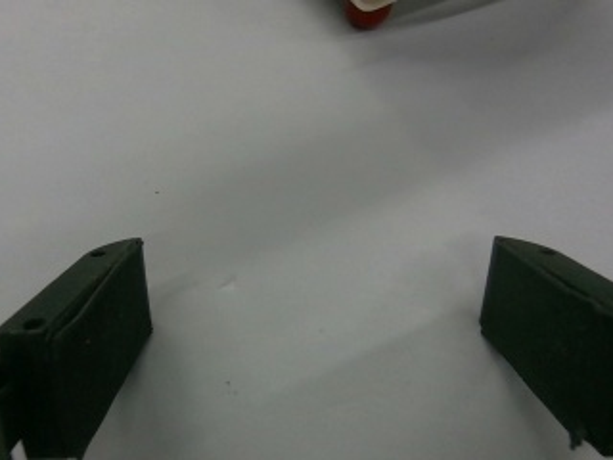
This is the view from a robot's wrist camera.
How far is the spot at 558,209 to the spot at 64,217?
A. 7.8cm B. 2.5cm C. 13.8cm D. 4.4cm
C.
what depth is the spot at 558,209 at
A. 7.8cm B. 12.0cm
B.
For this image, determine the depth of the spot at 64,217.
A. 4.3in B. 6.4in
A.
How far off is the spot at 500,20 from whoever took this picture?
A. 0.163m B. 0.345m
A.
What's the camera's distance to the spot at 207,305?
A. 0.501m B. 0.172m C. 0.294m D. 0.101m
D.
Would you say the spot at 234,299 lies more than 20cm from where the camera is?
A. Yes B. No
B.
